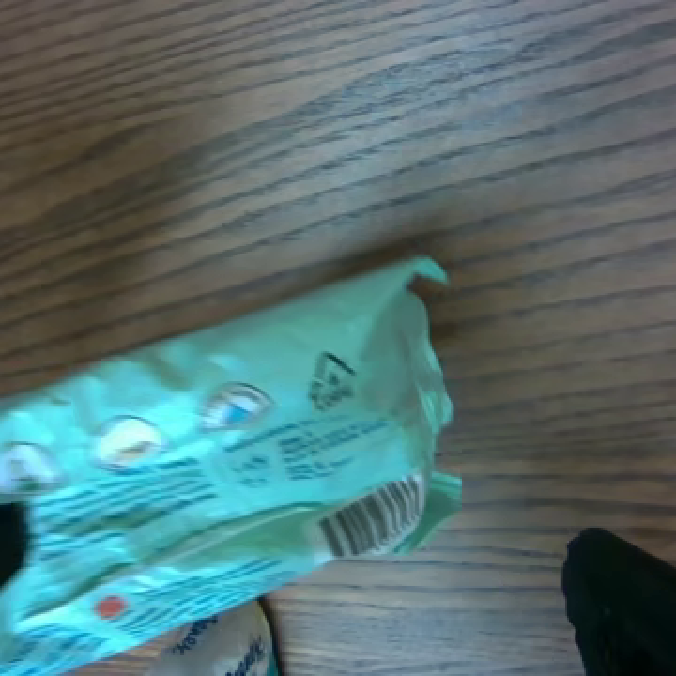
The sideways correction needed to align the end effector with the small teal pack located at x=213, y=466 is one centimetre left.
Moving straight along its axis, the tool tip reaches the level of the small teal pack located at x=213, y=466 after two centimetres.
